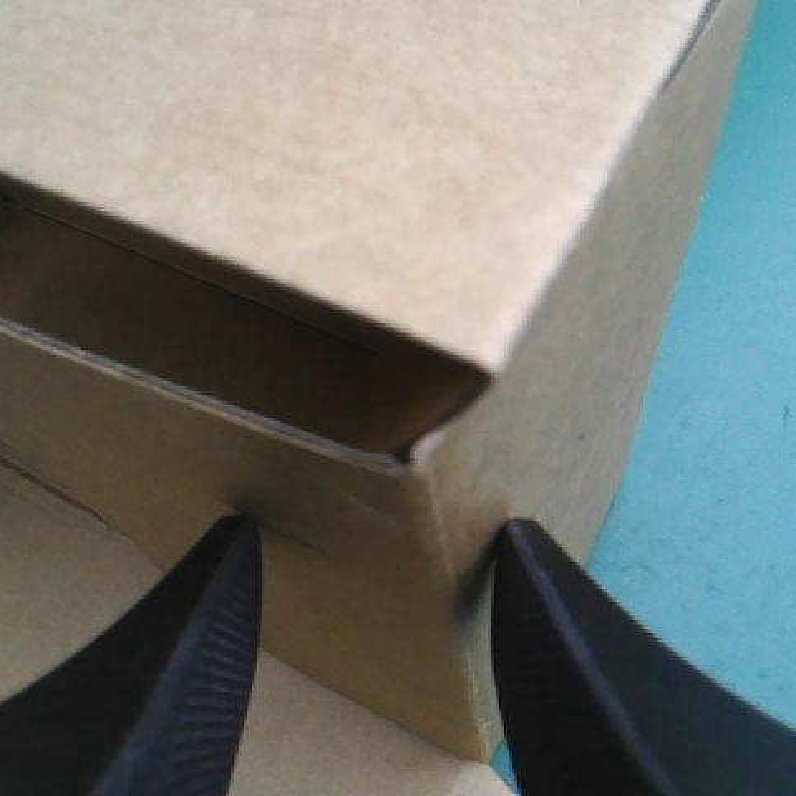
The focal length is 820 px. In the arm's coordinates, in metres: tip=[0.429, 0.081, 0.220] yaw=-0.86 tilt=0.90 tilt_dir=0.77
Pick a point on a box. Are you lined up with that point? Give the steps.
Box: at (320, 269)
Spot straight below the gripper: (376, 575)
Error right in the picture: about -0.002 m
Error up in the picture: about 0.016 m
Picture right, in the arm's axes = (cos(yaw), sin(yaw)) = (cos(-0.86), sin(-0.86)) = (0.652, -0.758)
Picture up, in the arm's axes = (-sin(yaw), cos(yaw)) = (0.758, 0.652)
Move = error right * picture right + error up * picture up = -0.002 * (0.652, -0.758) + 0.016 * (0.758, 0.652) = (0.011, 0.012) m
Goal = tip + move = (0.429, 0.081) + (0.011, 0.012) = (0.440, 0.093) m
Length of the move = sqrt(0.011^2 + 0.012^2) = 0.016 m
Lined up (within 0.02 m)? 0.016 < 0.02, so yes
